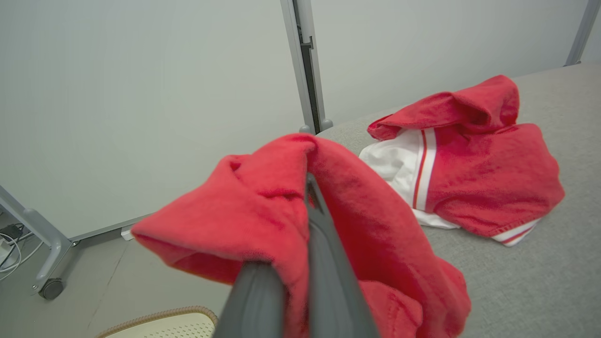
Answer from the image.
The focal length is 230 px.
> Find the distance between the basket near (155, 316) and the camera.
Estimated at 42 cm.
> How far off is pixel (107, 226) from whoever took this picture?
It's roughly 81 cm from the lens.
> How far from the camera would you say pixel (495, 198) is?
Approximately 20 cm.
